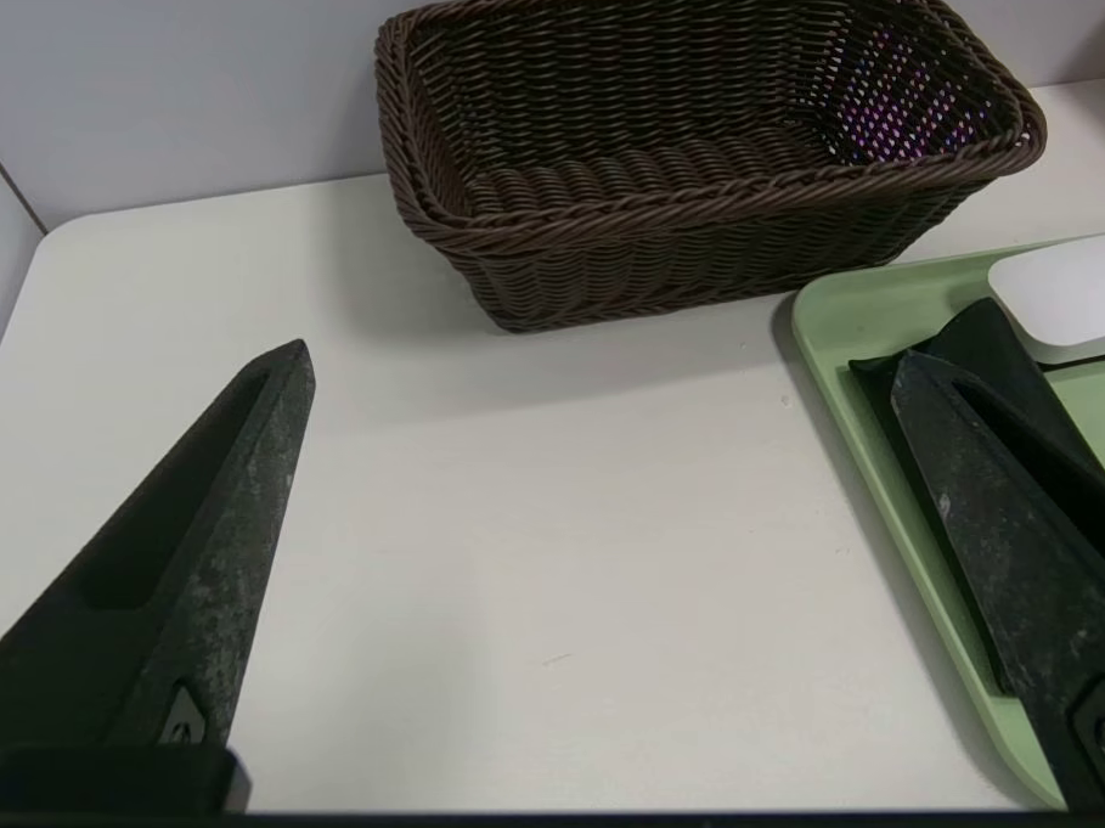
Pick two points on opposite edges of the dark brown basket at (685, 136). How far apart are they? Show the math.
Physical size: about 29.6 cm
Edge pixels: (390, 179), (1023, 88)
Size in the image = sqrt((1023 - 390)^2 + (179 - 88)^2) = 640 px
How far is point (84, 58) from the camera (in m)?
0.430
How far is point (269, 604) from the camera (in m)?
0.330
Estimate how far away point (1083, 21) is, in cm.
51.1
